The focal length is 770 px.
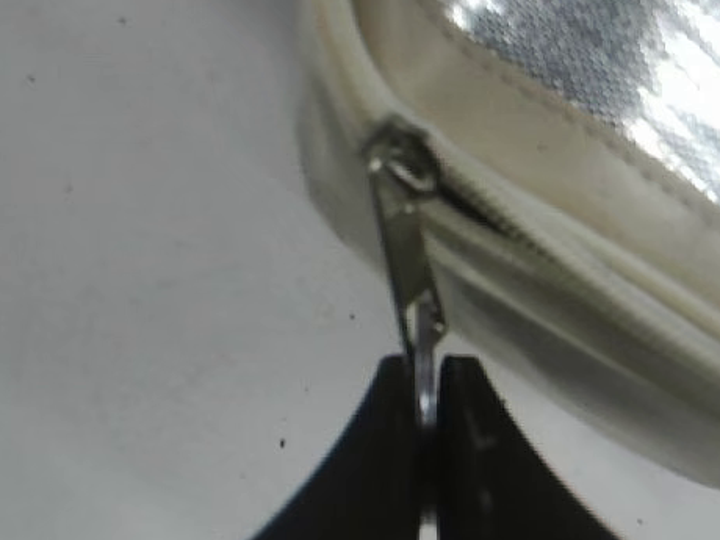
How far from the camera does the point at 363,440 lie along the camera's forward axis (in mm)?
93

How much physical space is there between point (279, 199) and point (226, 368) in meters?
0.055

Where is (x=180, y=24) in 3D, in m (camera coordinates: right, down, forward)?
(-0.058, -0.080, 0.249)

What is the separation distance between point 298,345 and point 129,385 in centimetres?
5.1

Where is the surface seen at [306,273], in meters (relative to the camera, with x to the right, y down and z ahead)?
(-0.017, 0.001, 0.247)

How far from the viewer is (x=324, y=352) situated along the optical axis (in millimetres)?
246

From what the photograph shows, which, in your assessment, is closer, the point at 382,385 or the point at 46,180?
the point at 382,385

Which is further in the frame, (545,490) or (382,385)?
(382,385)

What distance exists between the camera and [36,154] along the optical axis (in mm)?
244

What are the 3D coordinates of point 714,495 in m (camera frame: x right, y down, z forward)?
(0.113, 0.072, 0.248)

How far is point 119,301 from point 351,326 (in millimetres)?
71

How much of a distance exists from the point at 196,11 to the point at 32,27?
5.0 centimetres

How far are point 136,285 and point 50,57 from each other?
0.253 feet

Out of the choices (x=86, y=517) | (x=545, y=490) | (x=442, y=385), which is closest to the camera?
(x=545, y=490)

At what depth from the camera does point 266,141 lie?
0.248m

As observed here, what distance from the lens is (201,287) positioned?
0.245 meters

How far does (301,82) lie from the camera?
25.0cm

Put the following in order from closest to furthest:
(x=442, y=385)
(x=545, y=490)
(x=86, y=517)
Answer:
(x=545, y=490), (x=442, y=385), (x=86, y=517)

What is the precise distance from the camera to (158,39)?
0.248 metres

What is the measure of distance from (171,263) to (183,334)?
0.022 metres

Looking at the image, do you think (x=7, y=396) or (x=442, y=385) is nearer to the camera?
(x=442, y=385)

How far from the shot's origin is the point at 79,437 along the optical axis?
241 mm

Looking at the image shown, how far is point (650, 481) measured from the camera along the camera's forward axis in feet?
0.813
